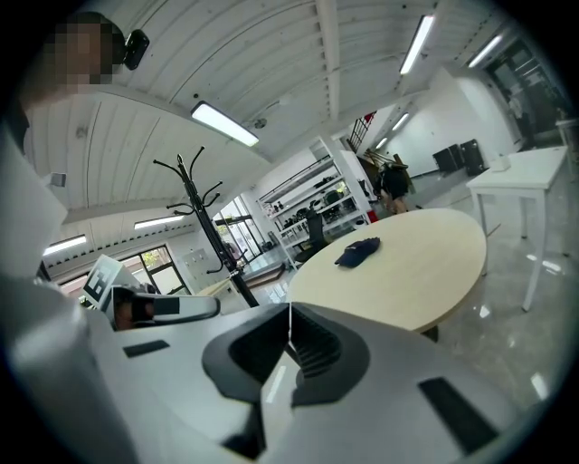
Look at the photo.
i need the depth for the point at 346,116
~8.3 feet
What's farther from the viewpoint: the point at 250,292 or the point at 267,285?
the point at 267,285
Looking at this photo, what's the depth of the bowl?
I'd need a view that shows the bowl, and this one doesn't.
